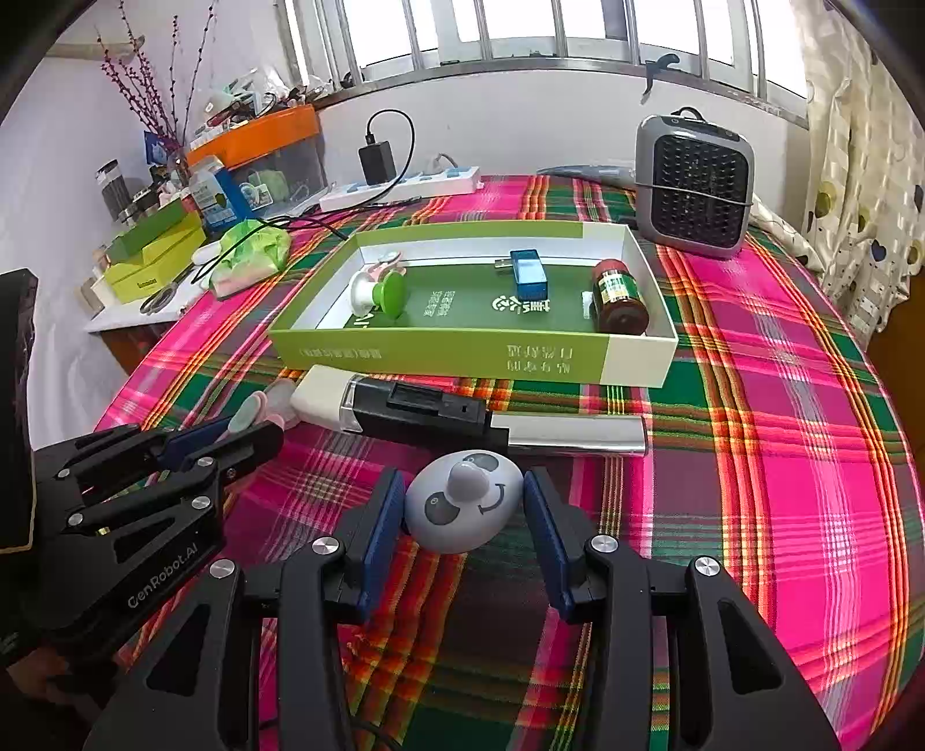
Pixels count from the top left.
Width-wise, the grey egg-shaped toy comes in at 1.7 inches.
From the grey heater near 695,168 to the grey egg-shaped toy near 463,496 it is 12.5 inches.
